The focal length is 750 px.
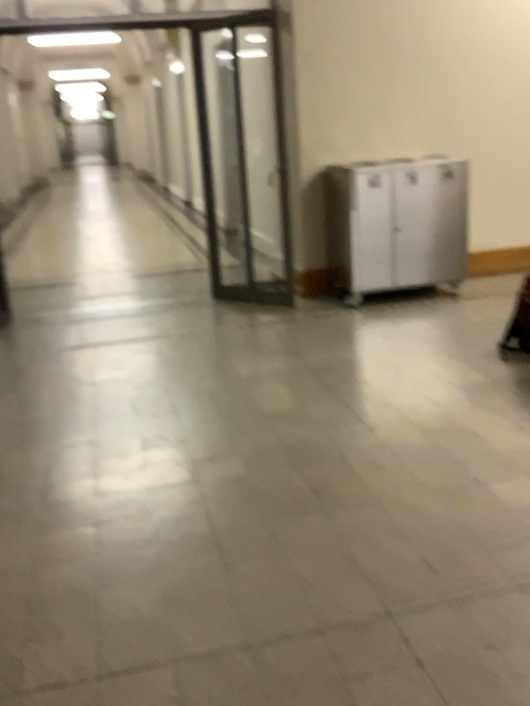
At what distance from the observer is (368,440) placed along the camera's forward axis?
329 cm

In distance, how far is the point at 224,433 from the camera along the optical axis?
349 centimetres

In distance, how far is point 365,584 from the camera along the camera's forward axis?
7.54 feet

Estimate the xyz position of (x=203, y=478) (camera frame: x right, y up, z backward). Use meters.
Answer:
(-0.25, -0.50, -3.05)

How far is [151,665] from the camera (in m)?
2.02

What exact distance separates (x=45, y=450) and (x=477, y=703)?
7.27ft

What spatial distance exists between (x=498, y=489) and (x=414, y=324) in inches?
86.9

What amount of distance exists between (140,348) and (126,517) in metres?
2.19

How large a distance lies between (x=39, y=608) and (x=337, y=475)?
1224 mm

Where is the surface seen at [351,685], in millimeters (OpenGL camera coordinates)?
(213, -820, -1900)

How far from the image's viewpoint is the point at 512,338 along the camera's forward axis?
4.28m

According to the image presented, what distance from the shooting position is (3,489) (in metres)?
3.06

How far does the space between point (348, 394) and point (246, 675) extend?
2032 mm

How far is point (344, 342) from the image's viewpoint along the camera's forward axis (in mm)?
4683

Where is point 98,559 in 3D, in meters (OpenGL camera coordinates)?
(-0.55, -0.68, -2.52)

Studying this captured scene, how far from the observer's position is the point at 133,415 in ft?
12.4

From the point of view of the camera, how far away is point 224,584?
7.69ft

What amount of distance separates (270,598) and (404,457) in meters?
1.04
